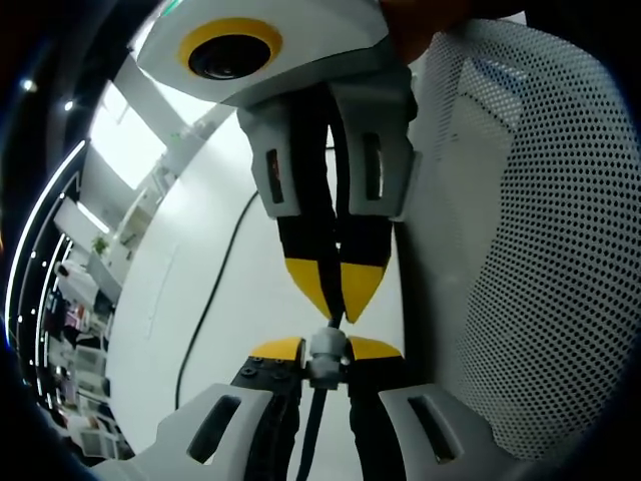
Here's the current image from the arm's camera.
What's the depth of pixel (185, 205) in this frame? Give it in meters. 0.663
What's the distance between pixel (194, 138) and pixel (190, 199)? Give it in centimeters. 106.7
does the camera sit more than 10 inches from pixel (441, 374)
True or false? False.
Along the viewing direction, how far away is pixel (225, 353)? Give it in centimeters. 24.8
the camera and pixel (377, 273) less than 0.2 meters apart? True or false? True.
